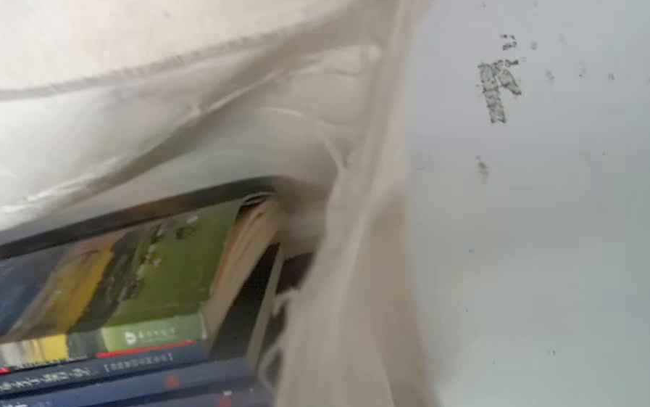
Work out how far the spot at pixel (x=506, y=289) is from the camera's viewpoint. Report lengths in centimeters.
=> 29.6
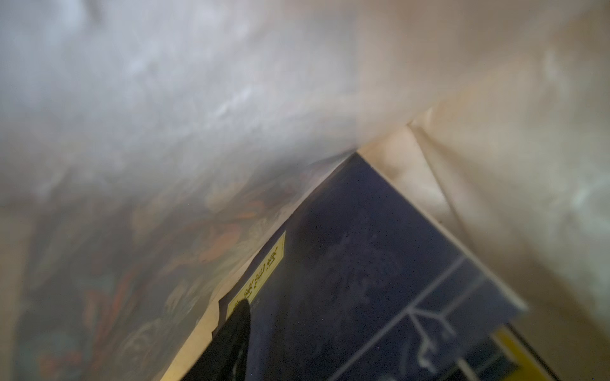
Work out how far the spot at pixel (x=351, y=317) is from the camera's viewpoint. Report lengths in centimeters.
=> 8.1
